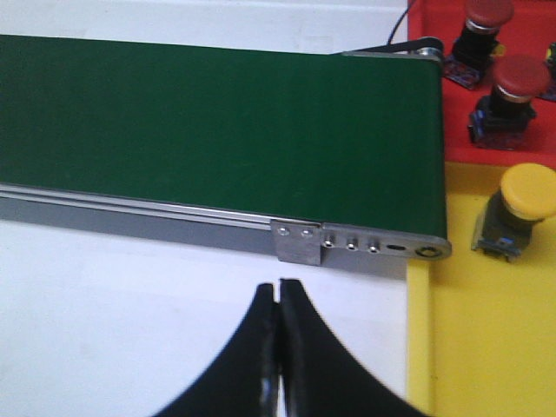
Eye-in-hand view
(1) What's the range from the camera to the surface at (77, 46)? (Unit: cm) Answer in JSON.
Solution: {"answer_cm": 37.3}
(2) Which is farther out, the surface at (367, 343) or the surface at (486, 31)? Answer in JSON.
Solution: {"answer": "surface at (486, 31)"}
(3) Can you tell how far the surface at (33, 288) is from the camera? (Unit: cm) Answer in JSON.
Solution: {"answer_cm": 34.4}
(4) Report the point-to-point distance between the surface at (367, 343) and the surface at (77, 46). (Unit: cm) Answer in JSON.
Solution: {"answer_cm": 33.9}
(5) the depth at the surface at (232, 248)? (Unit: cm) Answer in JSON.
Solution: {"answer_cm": 34.8}
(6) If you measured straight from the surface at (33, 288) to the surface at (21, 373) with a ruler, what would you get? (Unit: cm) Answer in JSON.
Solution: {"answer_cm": 6.4}
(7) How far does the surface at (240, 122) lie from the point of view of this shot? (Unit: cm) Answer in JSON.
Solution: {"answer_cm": 32.0}
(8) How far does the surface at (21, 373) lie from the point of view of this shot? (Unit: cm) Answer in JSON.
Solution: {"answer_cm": 31.3}
